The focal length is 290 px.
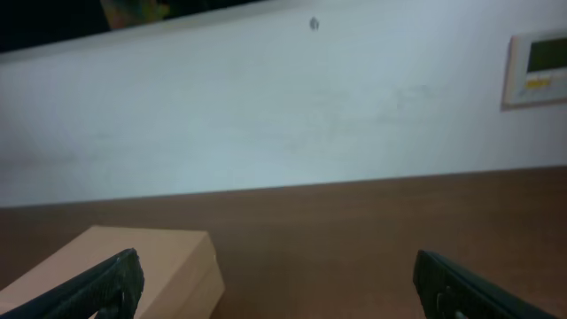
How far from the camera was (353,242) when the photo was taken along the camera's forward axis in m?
0.45

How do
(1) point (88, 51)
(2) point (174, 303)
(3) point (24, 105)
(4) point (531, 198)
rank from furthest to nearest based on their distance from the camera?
(3) point (24, 105), (1) point (88, 51), (4) point (531, 198), (2) point (174, 303)

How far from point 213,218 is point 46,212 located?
1.639 feet

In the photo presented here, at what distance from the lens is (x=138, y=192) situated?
74.2 cm

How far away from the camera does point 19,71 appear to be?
0.65m

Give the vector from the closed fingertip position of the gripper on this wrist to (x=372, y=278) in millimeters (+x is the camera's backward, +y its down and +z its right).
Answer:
(-286, 125, 122)

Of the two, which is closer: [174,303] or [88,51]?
[174,303]

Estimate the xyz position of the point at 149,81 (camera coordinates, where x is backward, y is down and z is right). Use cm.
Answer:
(-62.3, -16.7, -28.6)

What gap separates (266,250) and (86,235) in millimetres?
262

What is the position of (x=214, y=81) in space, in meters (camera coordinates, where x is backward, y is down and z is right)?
(-0.605, -0.161, -0.139)

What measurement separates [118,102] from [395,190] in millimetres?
637

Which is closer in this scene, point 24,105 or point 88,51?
point 88,51

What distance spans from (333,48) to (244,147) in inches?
11.12

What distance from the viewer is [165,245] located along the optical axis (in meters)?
0.35

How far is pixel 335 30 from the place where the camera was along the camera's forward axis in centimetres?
53.8

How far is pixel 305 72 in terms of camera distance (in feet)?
1.88

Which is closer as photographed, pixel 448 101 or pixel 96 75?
pixel 448 101

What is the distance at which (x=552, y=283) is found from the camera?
13.19 inches

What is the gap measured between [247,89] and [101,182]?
472 mm

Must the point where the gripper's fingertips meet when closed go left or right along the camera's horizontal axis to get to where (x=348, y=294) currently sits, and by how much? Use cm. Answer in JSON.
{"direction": "right", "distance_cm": 8.6}

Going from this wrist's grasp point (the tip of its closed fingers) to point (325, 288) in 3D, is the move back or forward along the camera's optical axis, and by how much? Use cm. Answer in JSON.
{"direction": "forward", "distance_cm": 28.3}

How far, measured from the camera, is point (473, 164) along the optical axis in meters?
0.60

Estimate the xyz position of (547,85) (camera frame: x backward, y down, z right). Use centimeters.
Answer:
(-52.0, -13.3, 48.7)

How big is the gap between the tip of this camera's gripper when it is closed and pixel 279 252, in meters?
0.38

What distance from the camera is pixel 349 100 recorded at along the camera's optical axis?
1.918ft

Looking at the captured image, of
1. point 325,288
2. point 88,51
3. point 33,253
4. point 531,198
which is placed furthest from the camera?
point 88,51

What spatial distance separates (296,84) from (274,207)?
0.26 meters
